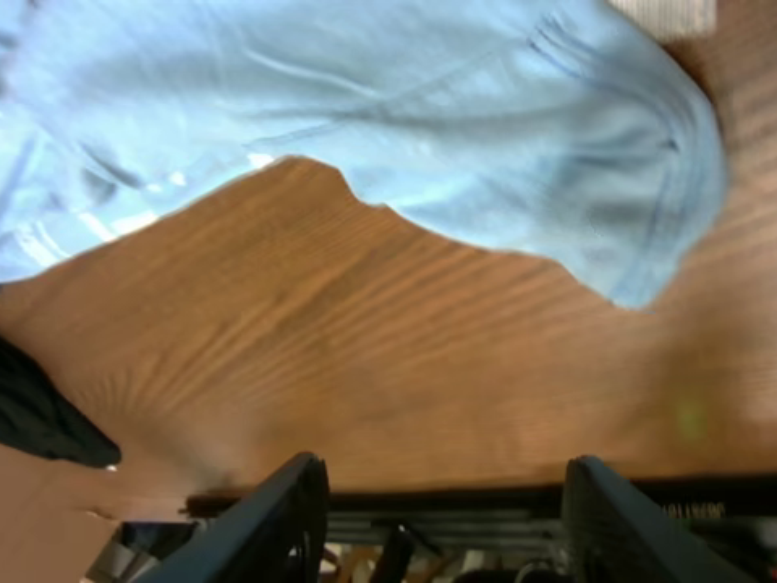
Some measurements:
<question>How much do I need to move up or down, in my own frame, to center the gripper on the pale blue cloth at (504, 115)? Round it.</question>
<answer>up by 2 inches</answer>
